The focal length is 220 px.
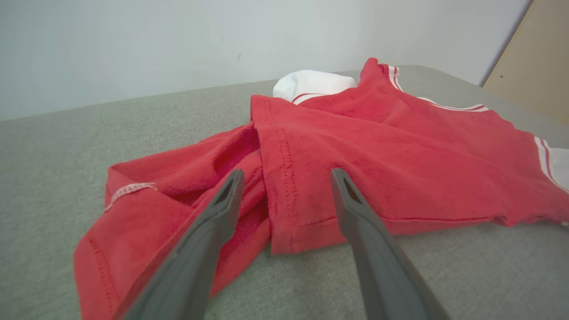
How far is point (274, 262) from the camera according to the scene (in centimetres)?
13.1

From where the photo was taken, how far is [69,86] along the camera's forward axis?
0.38 metres

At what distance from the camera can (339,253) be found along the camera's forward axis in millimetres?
140

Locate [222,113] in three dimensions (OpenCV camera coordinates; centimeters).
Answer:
(-7.5, -6.8, 25.7)

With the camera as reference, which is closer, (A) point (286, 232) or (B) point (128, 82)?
(A) point (286, 232)

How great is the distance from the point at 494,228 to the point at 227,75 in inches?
20.87

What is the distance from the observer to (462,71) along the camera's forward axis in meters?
0.94

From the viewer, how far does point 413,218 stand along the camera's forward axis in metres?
0.15

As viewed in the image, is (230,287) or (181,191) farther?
(181,191)

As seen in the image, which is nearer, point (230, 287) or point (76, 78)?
point (230, 287)

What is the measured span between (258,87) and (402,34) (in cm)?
60.0

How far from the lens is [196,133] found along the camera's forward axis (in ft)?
0.72

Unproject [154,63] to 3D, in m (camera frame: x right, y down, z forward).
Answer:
(-0.262, -0.214, 0.423)

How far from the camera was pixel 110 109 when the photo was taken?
0.25m

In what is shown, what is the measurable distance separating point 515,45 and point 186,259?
1595 mm

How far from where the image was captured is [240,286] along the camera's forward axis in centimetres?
12.0
